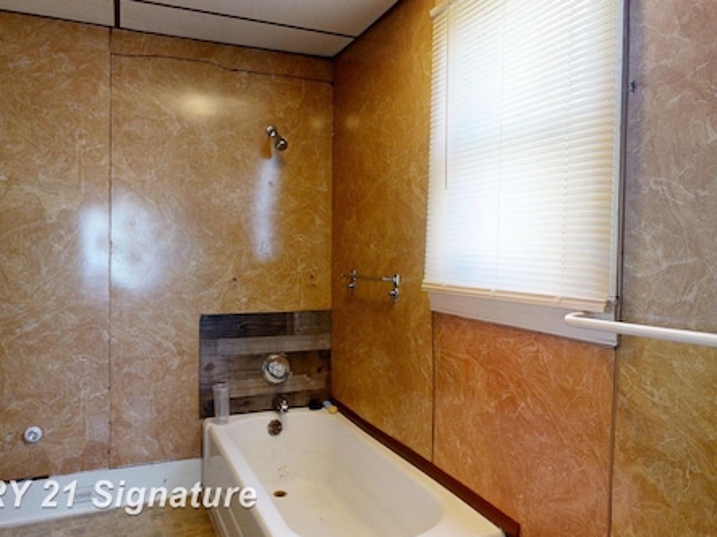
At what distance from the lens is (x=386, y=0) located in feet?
7.48

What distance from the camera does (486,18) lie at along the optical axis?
1703 millimetres

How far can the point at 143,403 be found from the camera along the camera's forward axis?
2.69m

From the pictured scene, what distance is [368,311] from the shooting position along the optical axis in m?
2.61

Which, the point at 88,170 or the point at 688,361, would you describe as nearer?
the point at 688,361

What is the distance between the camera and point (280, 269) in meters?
2.97

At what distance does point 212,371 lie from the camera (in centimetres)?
283

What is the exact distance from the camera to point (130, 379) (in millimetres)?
2653

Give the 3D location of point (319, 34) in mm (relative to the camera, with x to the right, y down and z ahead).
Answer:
(-207, -1219, 2665)

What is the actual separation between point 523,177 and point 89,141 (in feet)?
6.93

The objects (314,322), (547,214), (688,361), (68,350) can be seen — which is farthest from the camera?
(314,322)

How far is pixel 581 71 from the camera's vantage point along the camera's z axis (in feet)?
4.48

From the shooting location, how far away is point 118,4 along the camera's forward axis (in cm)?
229

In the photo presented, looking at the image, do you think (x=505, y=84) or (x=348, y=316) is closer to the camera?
(x=505, y=84)

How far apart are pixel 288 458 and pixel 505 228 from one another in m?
1.86

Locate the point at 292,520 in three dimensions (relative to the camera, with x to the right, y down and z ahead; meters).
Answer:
(-0.31, 1.16, 2.38)

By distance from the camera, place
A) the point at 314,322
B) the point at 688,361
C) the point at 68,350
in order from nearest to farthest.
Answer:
1. the point at 688,361
2. the point at 68,350
3. the point at 314,322

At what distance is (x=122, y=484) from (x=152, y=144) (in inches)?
70.4

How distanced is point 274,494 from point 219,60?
7.63ft

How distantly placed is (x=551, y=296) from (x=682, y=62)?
63 cm

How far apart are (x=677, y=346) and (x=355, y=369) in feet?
5.78

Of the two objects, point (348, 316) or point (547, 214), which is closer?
point (547, 214)

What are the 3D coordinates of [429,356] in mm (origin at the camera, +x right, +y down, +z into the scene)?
(280, 352, 2082)
